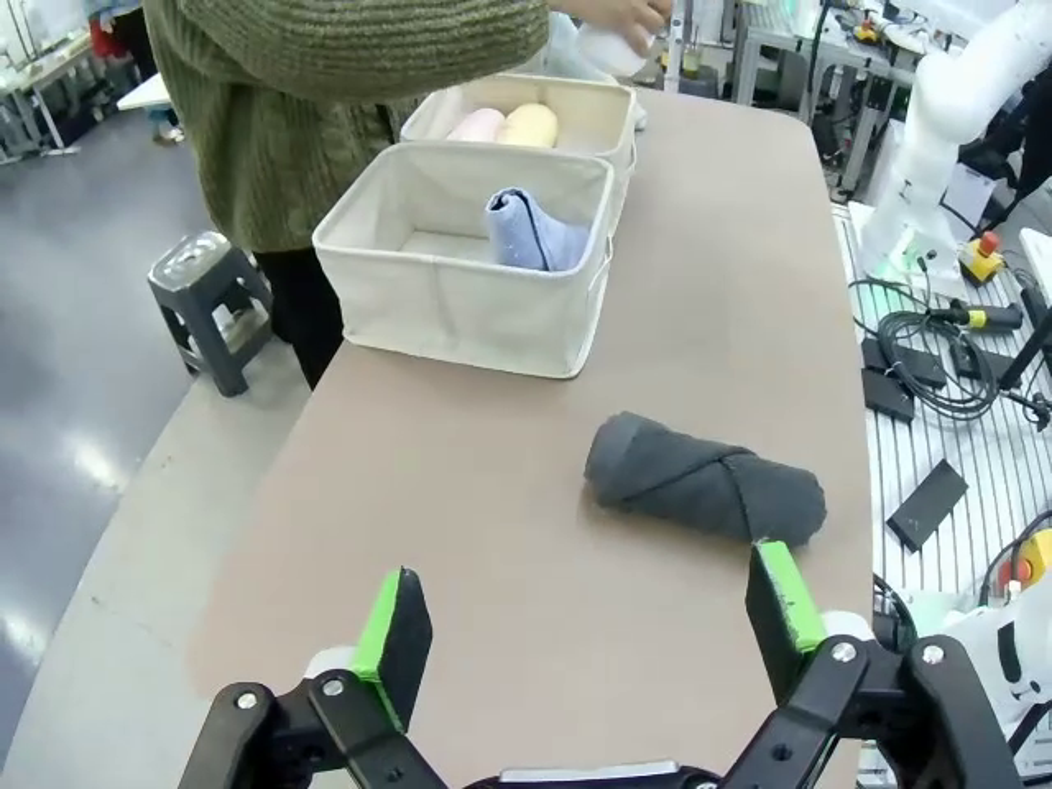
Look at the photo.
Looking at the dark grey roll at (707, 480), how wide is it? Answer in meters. 0.076
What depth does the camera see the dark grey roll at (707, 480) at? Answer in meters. 0.466
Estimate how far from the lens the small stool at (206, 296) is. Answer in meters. 1.543
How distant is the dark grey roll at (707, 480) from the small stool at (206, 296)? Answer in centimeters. 155.6
